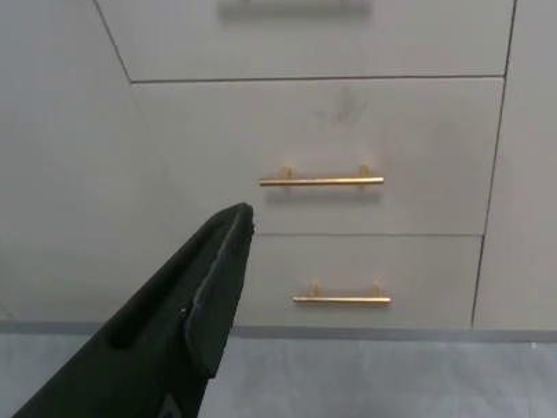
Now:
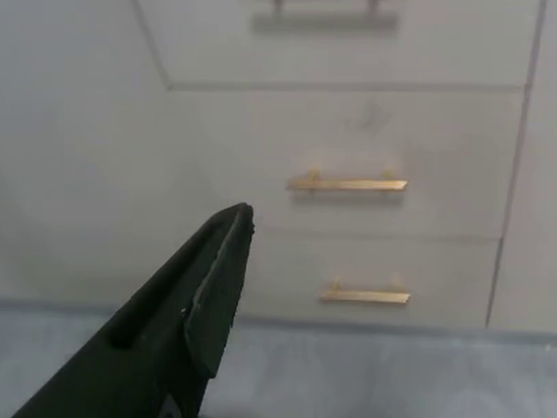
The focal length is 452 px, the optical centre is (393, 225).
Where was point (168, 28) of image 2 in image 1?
[129, 19]
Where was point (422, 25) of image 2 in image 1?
[395, 11]
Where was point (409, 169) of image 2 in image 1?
[387, 164]
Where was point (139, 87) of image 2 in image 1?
[100, 83]
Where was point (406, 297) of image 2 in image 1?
[388, 298]
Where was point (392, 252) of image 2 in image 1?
[372, 251]
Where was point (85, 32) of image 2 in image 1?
[39, 24]
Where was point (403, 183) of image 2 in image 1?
[381, 178]
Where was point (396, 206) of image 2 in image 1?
[374, 203]
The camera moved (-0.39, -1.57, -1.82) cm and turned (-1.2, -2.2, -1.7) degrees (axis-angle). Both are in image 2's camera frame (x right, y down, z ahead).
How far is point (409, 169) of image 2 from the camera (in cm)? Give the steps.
Same point in image 1: (387, 164)
Lens distortion: small
With the camera's turn undone = (387, 164) rotated by (1.2, 2.2, 1.7) degrees = (406, 154)
Parallax in y = 154 - 169 = -15 px
Pixels from centre = 154 - 225 = -71 px
Depth = (focal length · move down - pixels from centre · move ahead) / parallax = (452 · (-1.57) - (-71) · (-1.82)) / (-15) = (-709.64 - 129.22) / (-15) = -838.86 / (-15) = 55.9 cm
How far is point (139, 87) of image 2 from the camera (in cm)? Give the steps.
Same point in image 1: (100, 83)
Lens distortion: small
With the camera's turn undone = (100, 83) rotated by (1.2, 2.2, 1.7) degrees = (127, 68)
Parallax in y = 68 - 87 = -19 px
Pixels from centre = 68 - 225 = -157 px
Depth = (focal length · move down - pixels from centre · move ahead) / parallax = (452 · (-1.57) - (-157) · (-1.82)) / (-19) = (-709.64 - 285.74) / (-19) = -995.38 / (-19) = 52.4 cm
